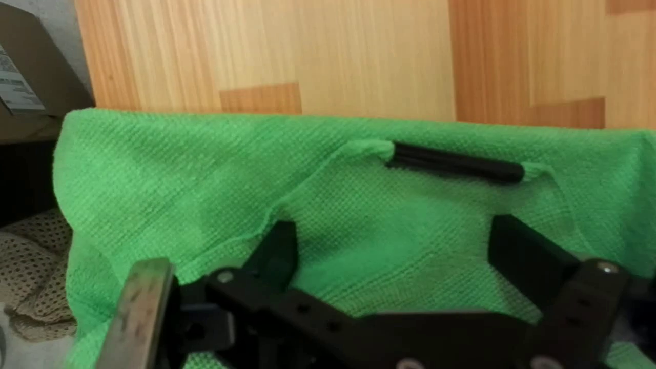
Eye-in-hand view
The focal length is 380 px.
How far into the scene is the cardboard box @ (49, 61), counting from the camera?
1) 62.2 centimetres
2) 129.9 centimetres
1
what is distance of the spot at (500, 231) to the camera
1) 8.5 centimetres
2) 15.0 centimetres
2
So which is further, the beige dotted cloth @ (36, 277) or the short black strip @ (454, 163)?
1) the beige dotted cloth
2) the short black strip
1
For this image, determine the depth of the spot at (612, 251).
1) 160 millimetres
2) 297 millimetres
1
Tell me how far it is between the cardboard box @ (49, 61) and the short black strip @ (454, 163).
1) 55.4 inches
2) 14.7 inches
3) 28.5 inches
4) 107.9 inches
3
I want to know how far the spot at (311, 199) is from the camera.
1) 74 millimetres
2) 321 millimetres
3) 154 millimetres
3
